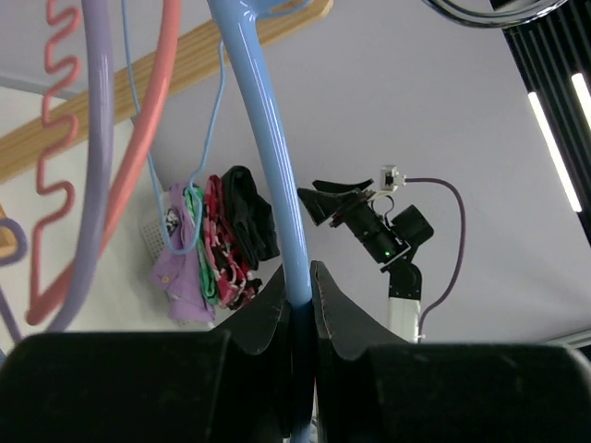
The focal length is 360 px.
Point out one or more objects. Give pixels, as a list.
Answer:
- light blue hanger [268,138]

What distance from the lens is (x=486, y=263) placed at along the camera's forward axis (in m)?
0.903

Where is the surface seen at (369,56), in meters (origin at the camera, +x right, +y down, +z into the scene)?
(0.170, -0.404, 0.876)

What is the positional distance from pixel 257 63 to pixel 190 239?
2.287ft

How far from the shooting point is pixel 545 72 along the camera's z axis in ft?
9.011

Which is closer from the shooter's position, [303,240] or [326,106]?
[303,240]

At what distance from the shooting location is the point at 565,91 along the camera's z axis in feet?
8.663

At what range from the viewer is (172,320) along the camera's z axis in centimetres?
83.0

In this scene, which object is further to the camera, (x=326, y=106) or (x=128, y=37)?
(x=326, y=106)

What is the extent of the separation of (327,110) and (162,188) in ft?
1.653

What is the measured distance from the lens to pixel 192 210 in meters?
0.776

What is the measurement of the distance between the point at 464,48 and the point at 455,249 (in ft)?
1.579

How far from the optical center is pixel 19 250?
0.531 meters

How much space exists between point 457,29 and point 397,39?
0.135m

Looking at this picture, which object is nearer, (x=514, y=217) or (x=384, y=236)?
(x=384, y=236)

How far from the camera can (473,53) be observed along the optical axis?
82.6 centimetres

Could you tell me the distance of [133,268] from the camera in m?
0.783

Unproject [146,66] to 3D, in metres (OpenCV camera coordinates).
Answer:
(-0.171, -0.173, 0.397)
